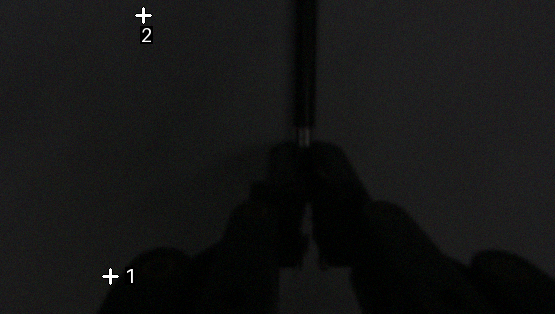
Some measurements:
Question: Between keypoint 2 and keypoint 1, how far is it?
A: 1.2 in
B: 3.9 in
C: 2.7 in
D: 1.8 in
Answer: B

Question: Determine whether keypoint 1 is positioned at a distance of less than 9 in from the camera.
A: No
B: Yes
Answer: B

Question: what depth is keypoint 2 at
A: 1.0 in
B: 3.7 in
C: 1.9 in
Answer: B

